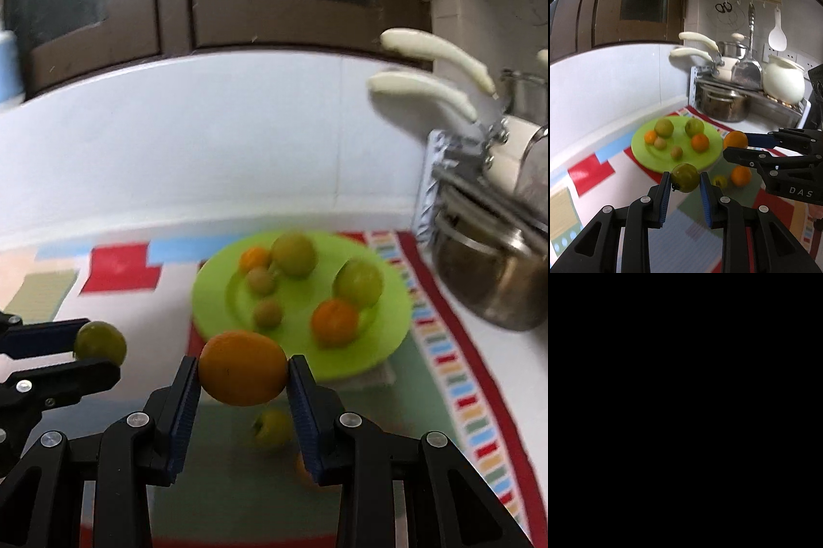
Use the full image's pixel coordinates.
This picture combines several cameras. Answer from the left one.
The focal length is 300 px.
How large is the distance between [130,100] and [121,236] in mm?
182

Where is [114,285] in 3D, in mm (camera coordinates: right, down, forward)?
(-193, 13, 326)

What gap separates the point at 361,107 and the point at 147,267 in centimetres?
33.7

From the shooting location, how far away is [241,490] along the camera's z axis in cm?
15.7

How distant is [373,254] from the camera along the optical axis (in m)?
0.35

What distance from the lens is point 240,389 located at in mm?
104

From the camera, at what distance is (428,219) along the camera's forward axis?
379 millimetres

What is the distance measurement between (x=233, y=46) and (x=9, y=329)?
39.7cm

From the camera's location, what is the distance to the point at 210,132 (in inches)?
12.58

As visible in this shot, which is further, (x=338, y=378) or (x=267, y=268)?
(x=267, y=268)

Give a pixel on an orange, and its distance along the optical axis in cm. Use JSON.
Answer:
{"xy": [243, 367], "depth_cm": 10.5}

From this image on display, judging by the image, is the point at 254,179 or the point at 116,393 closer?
the point at 116,393

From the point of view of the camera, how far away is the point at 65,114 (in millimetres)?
265

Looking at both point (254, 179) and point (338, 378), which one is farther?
point (254, 179)

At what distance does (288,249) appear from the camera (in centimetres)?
31.0

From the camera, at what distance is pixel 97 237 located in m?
0.36

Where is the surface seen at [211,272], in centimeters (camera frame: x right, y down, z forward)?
(-6.7, -0.2, 32.0)

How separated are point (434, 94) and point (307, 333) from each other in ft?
0.95
